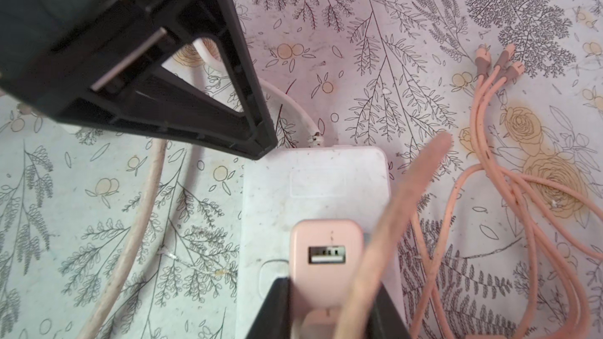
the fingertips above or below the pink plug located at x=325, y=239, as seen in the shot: below
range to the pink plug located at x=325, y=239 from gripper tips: 1.8 centimetres
